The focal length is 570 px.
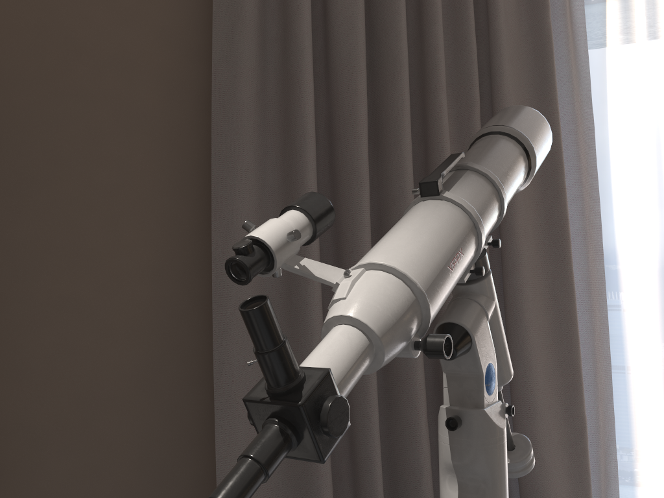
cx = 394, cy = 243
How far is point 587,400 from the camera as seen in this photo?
4.87ft

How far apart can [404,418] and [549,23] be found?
110 centimetres

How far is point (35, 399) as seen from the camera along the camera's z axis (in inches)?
46.6

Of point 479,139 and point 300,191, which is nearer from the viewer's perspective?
point 479,139

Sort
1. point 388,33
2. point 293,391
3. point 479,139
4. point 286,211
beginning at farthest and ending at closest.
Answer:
1. point 388,33
2. point 479,139
3. point 286,211
4. point 293,391

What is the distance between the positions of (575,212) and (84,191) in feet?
3.97

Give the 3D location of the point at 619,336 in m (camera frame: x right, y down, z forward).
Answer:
(0.66, 0.27, 1.67)

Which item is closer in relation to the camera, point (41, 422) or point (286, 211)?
point (286, 211)

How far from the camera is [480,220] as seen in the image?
2.22 feet

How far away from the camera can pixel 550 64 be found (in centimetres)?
153

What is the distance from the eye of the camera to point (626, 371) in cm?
166

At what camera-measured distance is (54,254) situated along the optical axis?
1.22 m

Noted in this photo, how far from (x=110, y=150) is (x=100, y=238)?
7.8 inches

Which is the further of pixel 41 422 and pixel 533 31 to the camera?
pixel 533 31

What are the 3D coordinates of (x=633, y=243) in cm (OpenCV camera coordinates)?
(71, 0, 170)

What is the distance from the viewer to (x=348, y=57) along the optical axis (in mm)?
1340

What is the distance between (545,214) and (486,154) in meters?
0.72

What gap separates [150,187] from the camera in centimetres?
130

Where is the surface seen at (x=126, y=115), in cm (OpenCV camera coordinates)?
(-61, -29, 129)

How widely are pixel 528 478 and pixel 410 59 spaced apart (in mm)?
1070

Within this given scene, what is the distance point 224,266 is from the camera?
49.0 inches

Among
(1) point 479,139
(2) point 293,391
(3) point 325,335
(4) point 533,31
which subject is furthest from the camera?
(4) point 533,31

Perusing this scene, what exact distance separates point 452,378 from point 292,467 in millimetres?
640
